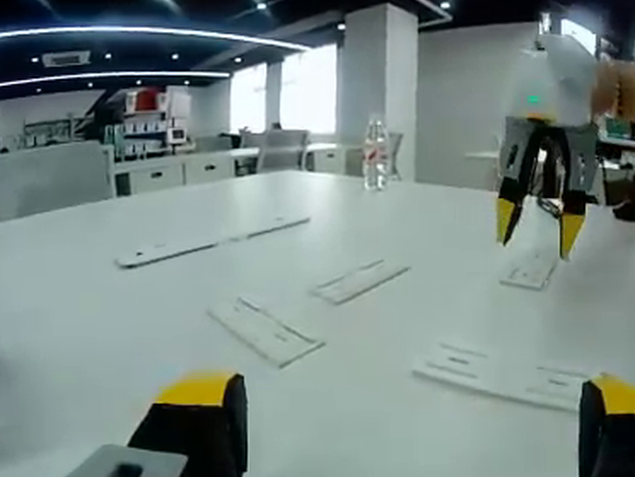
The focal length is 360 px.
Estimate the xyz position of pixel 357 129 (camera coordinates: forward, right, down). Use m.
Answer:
(4.297, 0.468, -1.341)

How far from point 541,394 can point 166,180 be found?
235.6 cm

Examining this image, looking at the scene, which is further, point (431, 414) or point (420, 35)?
point (420, 35)

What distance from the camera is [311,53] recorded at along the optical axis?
17.857 ft

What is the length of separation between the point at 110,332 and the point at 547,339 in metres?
0.326

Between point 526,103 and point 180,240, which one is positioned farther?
point 180,240

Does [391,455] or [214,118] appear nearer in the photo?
[391,455]

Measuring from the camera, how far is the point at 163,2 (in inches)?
139.08

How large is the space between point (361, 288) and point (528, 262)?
0.186m

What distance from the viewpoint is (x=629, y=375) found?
0.143 meters

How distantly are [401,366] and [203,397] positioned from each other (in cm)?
14.3

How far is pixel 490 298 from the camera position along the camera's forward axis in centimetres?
27.4

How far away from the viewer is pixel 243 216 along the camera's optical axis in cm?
62.6

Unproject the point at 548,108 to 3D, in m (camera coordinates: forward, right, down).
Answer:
(0.217, 0.170, -0.098)

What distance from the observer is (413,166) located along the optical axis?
4414 millimetres

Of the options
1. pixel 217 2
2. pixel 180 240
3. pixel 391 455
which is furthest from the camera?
pixel 217 2

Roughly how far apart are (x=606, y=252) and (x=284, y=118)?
6.125 meters

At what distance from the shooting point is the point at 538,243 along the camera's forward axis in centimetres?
39.4

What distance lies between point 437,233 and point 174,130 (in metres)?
5.079

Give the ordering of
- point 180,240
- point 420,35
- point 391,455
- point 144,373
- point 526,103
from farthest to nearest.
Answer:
point 420,35 > point 180,240 > point 526,103 > point 144,373 > point 391,455

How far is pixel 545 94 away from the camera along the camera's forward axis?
216 millimetres

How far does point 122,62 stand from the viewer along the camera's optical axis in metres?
5.193

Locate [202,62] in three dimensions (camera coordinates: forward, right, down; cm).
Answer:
(596.1, -231.7, -314.7)
